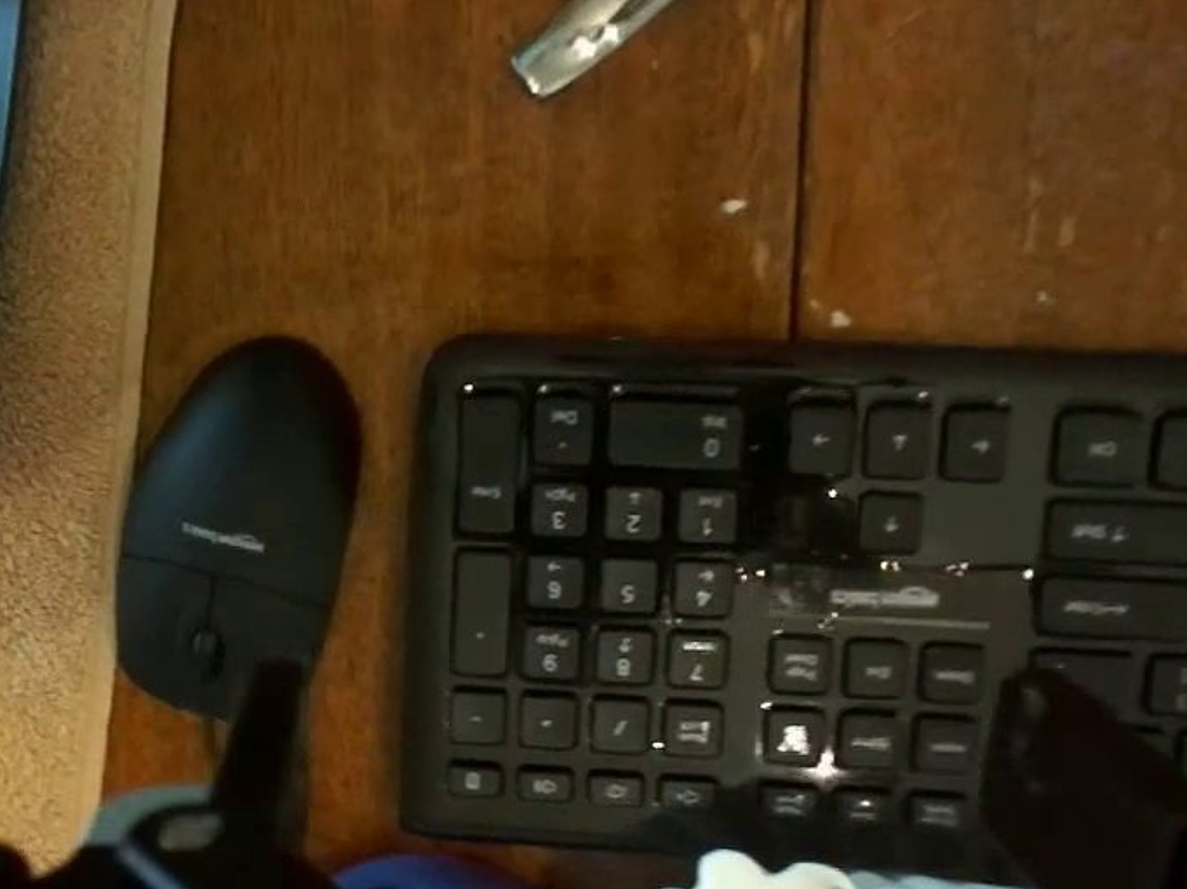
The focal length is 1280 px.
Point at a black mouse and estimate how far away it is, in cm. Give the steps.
Position in the image: (242, 486)
Endpoints: (198, 712), (275, 337)
Size in the image = √((275 − 198)² + (712 − 337)²) = 383 px
Real size ≈ 10.5 cm
Distance = focal length × real size / size in the image = 1280 × 10.5 / 383 = 35.1 cm
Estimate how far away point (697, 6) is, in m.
0.32
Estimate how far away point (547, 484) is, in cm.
32.9
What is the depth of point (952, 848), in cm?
33.4
